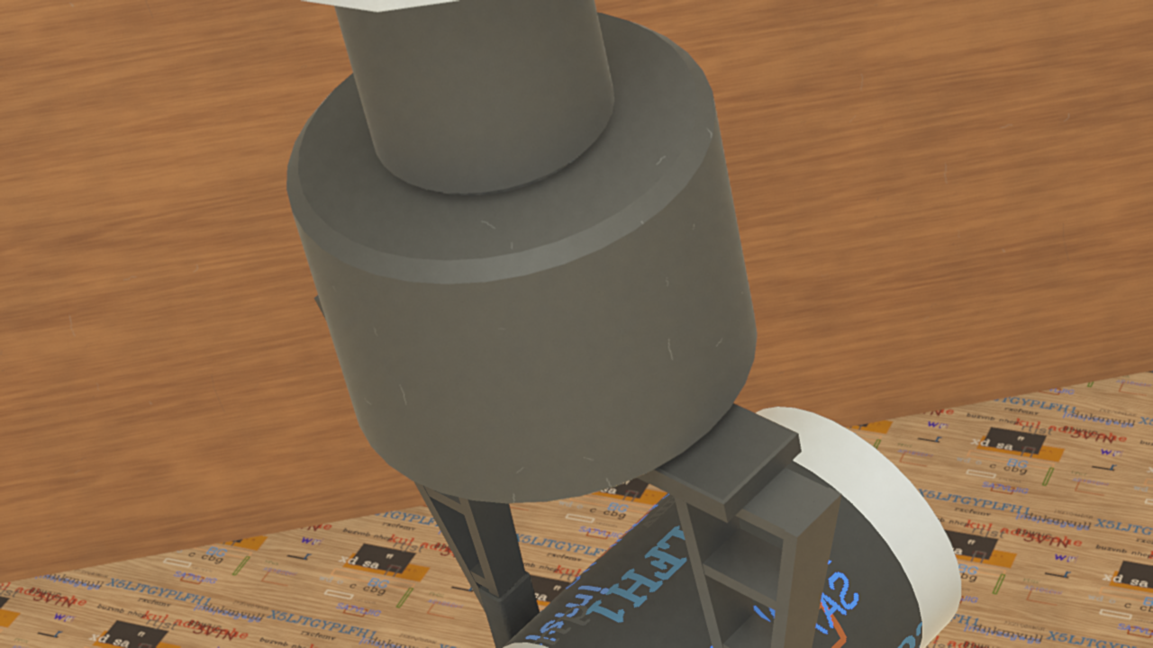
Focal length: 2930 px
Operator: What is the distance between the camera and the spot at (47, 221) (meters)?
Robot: Approx. 2.29 metres
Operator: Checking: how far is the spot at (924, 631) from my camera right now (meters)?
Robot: Approx. 0.67 metres
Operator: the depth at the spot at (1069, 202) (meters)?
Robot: Approx. 2.47 metres
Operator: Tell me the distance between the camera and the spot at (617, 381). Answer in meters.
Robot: Approx. 0.54 metres
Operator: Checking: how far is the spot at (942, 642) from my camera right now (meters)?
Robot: Approx. 2.29 metres
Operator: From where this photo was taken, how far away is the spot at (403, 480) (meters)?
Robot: Approx. 2.48 metres
